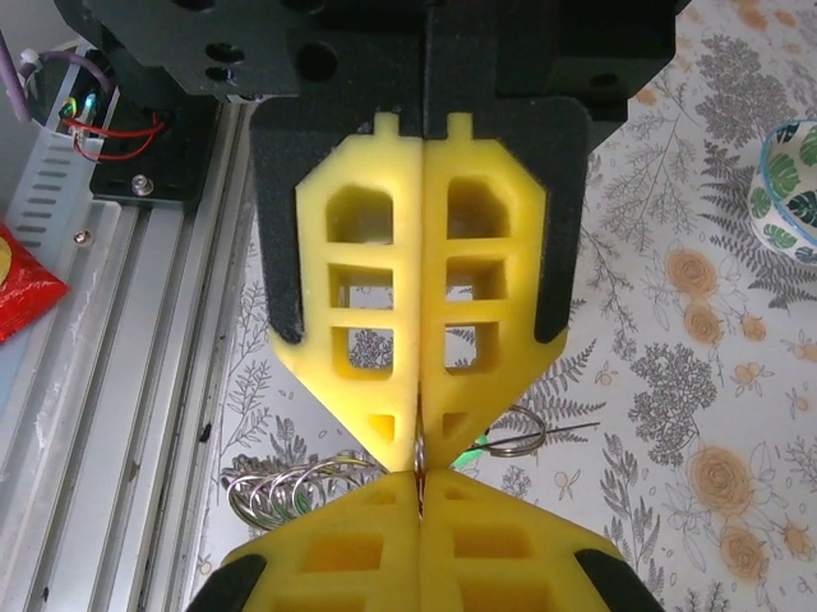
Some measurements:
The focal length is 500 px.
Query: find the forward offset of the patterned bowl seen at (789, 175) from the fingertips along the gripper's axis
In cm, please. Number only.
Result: 33.1
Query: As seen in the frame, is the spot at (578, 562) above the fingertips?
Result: no
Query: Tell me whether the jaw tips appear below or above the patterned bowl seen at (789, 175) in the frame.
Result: below
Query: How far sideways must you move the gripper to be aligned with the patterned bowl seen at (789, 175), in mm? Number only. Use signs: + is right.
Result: 304
